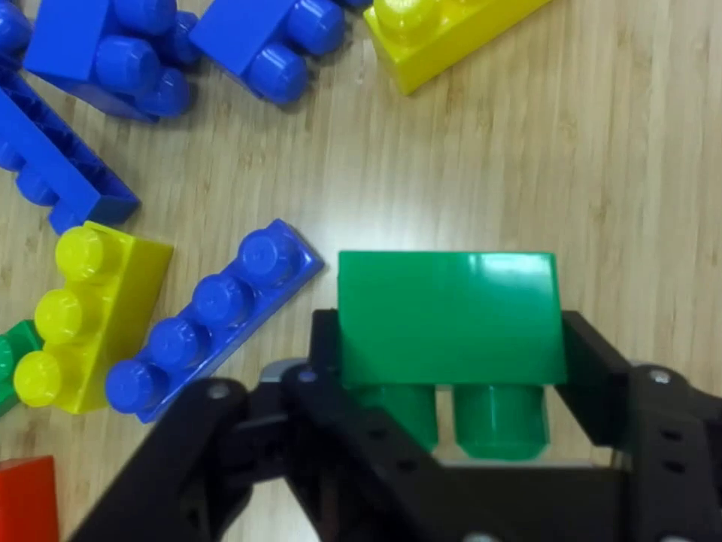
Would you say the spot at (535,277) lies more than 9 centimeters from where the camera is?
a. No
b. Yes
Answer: b.
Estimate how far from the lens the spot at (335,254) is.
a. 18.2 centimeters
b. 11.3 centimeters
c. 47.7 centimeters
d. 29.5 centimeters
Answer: d.
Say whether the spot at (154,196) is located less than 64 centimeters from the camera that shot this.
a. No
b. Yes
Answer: b.
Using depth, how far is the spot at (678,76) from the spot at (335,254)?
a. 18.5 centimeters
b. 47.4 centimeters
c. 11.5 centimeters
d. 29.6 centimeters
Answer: a.
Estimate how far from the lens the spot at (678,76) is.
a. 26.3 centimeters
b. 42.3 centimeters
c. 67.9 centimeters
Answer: a.
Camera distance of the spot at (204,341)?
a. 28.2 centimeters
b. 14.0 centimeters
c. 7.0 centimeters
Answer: a.
